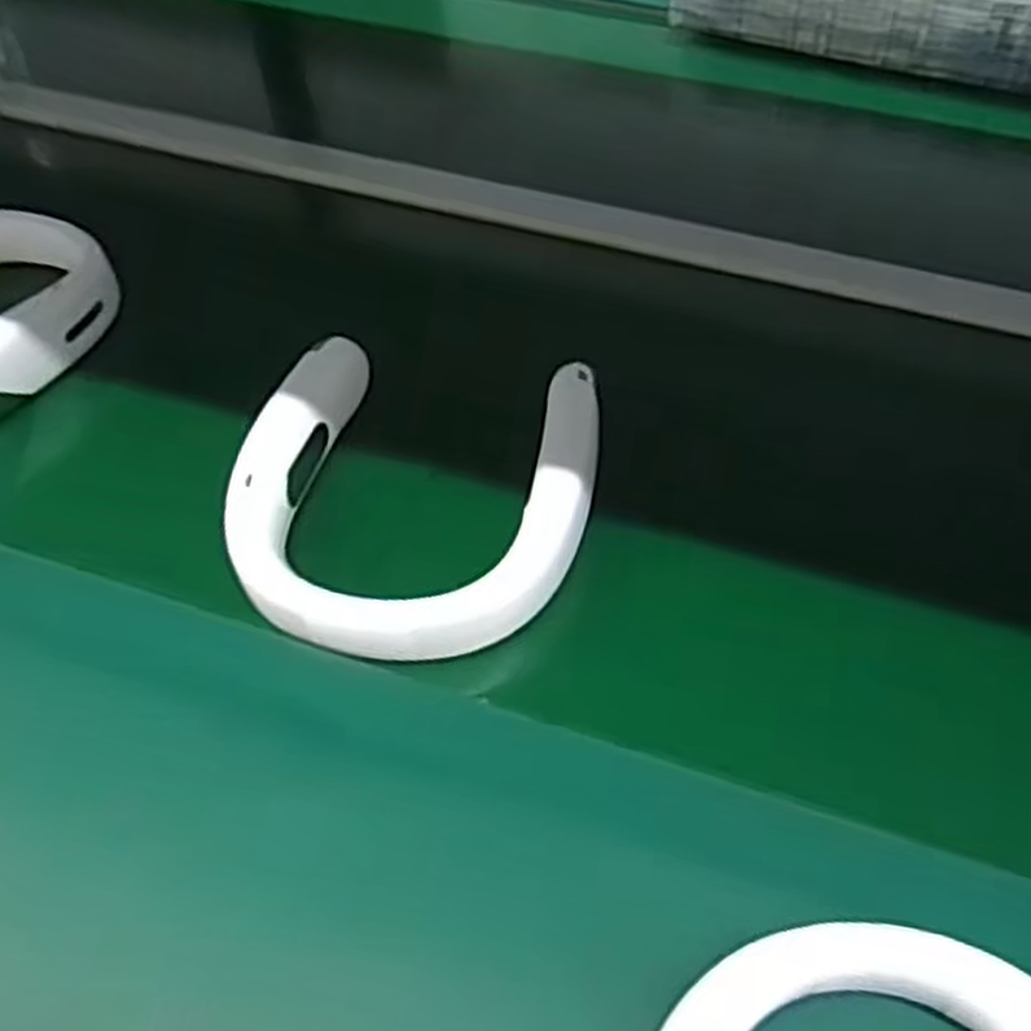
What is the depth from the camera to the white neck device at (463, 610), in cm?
53.3
